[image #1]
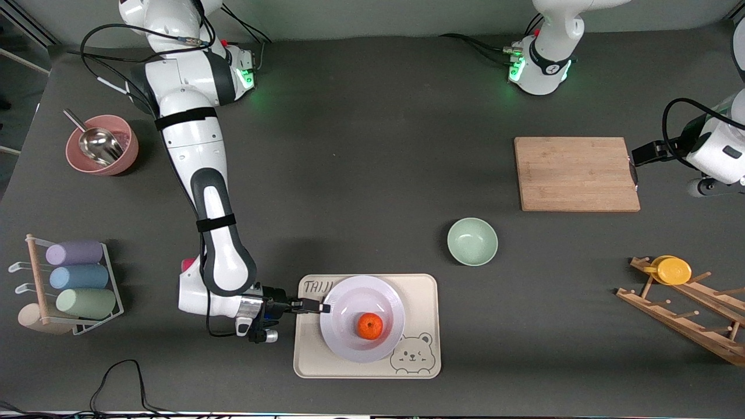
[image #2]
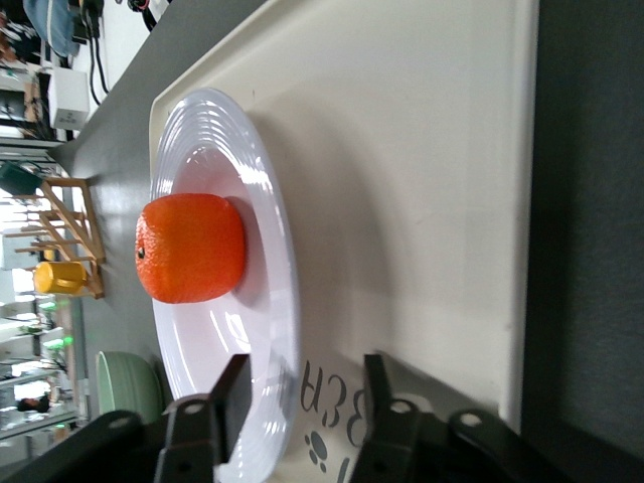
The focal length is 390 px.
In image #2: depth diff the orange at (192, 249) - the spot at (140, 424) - 10.7 cm.
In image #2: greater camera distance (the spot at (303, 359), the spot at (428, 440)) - The spot at (303, 359).
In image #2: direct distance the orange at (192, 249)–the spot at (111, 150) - 50.0 cm.
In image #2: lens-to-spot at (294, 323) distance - 15.1 cm.
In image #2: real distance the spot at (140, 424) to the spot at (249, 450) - 9.9 cm.
